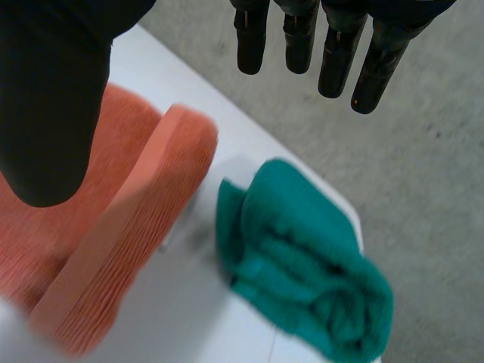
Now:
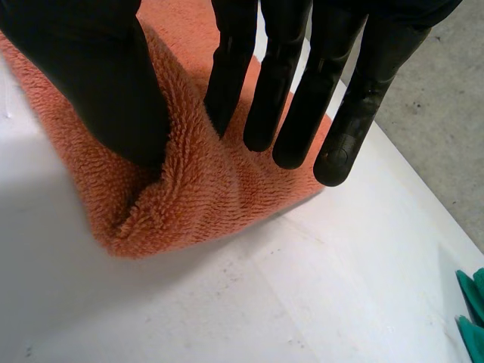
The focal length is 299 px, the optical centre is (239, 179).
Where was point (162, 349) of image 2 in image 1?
out of view
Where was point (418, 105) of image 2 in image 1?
[222, 45]
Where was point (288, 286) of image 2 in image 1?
out of view
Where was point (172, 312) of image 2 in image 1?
out of view
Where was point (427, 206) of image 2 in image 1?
[237, 132]
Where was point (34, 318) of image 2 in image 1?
out of view
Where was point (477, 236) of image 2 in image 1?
[298, 150]
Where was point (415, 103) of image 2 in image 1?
[219, 44]
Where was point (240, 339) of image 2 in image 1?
out of view
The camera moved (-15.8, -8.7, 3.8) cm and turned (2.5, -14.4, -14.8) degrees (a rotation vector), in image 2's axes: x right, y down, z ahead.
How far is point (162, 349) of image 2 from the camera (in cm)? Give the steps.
Match in image 1: out of view, so can't triangulate
Depth by eye: about 10.6 cm
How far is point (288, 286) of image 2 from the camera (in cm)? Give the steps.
Match in image 1: out of view, so can't triangulate
Depth by eye: about 16.6 cm
